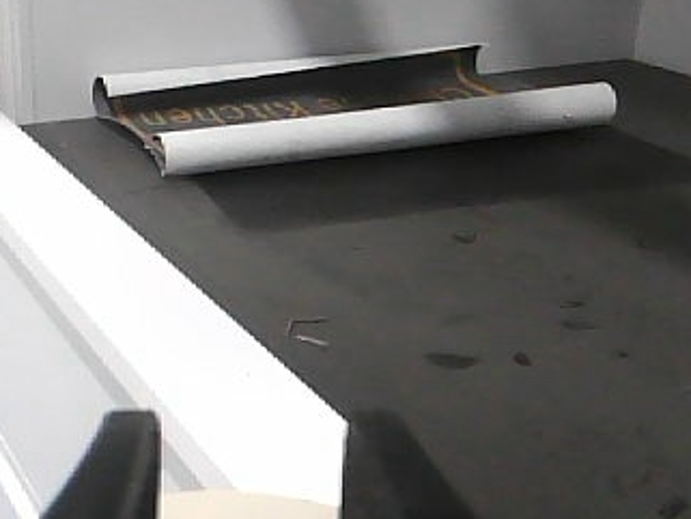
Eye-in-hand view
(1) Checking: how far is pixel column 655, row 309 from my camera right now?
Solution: approximately 63.6 centimeters
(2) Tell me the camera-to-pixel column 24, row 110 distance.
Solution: approximately 88.2 centimeters
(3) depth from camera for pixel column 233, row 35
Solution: approximately 96.7 centimeters
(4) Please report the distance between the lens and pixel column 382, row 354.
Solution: approximately 55.8 centimeters
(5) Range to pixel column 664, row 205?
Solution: approximately 80.0 centimeters
